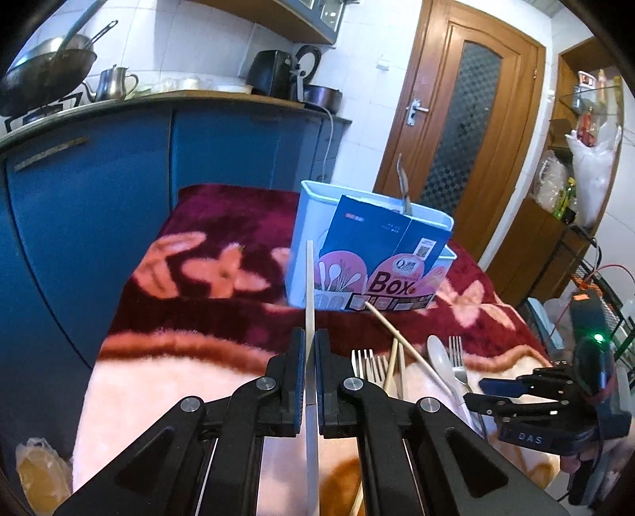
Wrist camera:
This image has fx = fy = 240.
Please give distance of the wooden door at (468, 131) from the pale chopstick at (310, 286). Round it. 155 cm.
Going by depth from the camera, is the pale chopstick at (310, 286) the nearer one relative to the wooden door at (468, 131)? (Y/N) Y.
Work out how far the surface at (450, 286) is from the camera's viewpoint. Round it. 36 cm.
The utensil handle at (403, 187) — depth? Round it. 25 cm.
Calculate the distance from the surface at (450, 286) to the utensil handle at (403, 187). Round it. 20 cm.
